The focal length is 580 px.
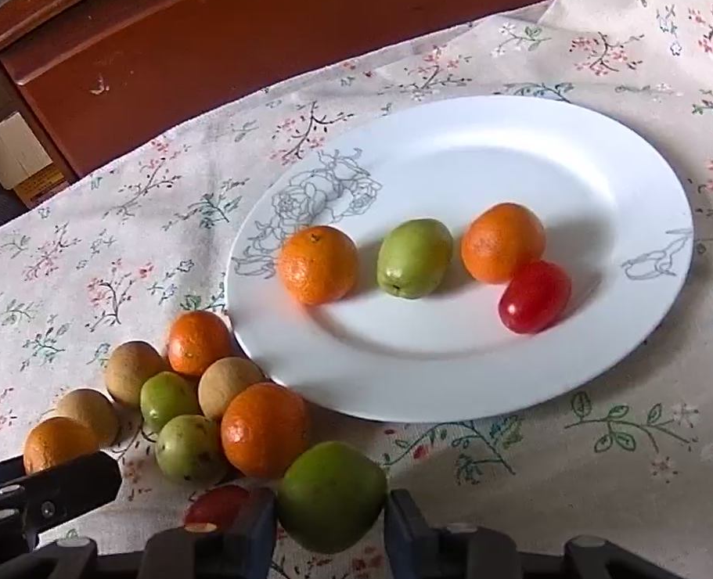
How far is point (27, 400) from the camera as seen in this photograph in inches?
10.97

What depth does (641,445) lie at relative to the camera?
0.544 feet

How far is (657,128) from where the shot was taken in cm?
27.2

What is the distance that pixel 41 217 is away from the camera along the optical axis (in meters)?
0.42

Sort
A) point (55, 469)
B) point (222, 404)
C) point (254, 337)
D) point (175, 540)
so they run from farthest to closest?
1. point (254, 337)
2. point (222, 404)
3. point (55, 469)
4. point (175, 540)

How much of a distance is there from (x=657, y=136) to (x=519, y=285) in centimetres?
14.4

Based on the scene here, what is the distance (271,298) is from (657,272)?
15.8 cm

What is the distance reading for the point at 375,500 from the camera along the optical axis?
0.14m

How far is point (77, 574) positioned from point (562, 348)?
0.16 meters

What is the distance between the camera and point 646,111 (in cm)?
28.0

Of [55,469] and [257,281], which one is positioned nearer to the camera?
[55,469]

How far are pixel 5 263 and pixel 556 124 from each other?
0.40m

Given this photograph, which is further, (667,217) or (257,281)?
(257,281)

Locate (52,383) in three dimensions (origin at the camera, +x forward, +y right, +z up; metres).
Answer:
(0.282, -0.164, -0.047)

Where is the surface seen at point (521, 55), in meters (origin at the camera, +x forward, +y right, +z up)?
(0.353, 0.109, 0.157)

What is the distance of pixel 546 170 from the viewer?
0.879 ft

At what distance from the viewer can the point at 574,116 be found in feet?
0.91

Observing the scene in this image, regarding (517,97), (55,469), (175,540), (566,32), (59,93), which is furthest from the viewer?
(59,93)

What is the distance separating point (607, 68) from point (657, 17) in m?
0.05

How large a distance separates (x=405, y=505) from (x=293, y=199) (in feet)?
0.67

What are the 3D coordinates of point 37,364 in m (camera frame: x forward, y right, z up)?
(0.297, -0.183, -0.039)

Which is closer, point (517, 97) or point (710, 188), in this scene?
point (710, 188)

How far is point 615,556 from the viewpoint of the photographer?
0.08 metres
